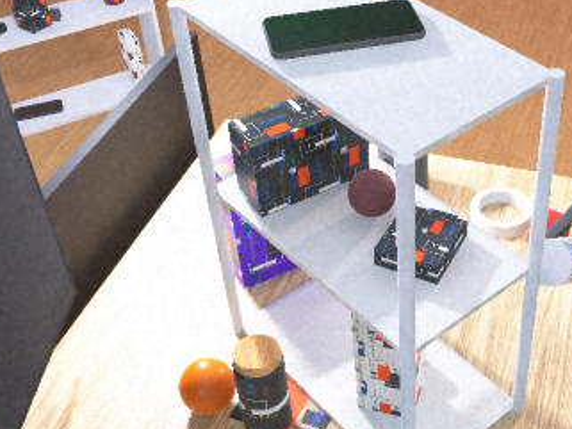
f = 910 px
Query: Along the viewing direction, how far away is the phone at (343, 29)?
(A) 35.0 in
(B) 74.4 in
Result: A
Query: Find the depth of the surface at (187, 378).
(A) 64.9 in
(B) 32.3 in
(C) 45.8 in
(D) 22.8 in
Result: C
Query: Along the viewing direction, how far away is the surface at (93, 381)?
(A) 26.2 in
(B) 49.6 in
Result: B
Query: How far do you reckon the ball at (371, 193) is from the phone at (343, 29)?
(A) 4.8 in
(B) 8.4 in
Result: B
